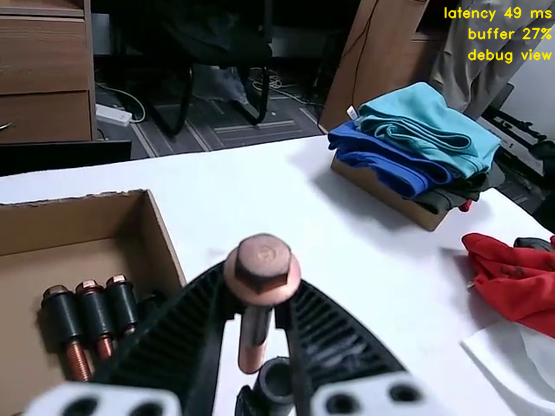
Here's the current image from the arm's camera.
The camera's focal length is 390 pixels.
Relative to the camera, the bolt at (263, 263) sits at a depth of 11.0 cm.
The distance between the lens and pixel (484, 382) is 32.1 cm.
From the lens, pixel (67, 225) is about 29.1 cm away.
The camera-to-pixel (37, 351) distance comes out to 24.9 cm.
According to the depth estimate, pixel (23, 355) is 24.5 cm from the camera.
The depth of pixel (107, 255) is 30.9 cm.
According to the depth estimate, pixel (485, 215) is 49.1 cm from the camera.
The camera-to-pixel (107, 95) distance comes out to 137.1 cm.
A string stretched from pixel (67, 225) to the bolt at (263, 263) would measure 23.4 cm.
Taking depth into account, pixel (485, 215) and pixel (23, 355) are 49.3 cm apart.
